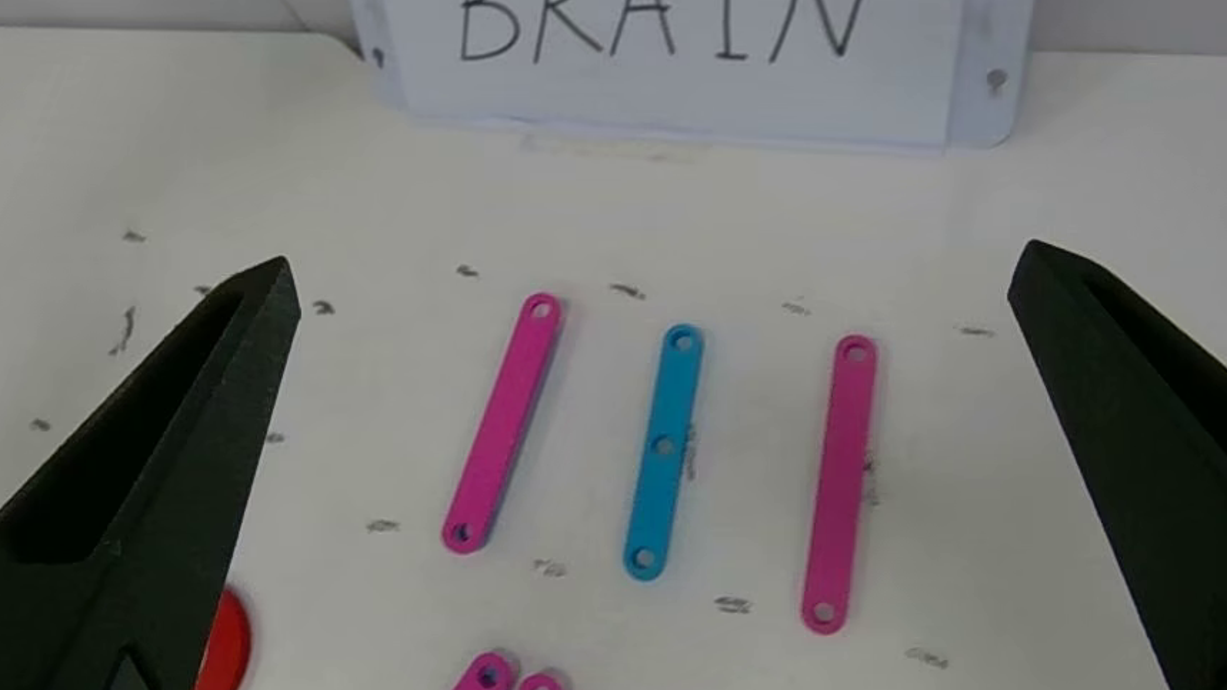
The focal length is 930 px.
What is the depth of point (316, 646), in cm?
43.1
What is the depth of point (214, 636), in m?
0.441
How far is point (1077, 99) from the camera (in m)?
0.436
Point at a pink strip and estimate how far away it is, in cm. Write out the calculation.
Pixel: (470, 517)
Opposite edges: (457, 553), (551, 295)
Apparent size = √((551 - 457)² + (553 - 295)²) = 275 px
True size ≈ 13.1 cm
Distance = focal length × true size / apparent size = 930 × 13.1 / 275 = 44.3 cm
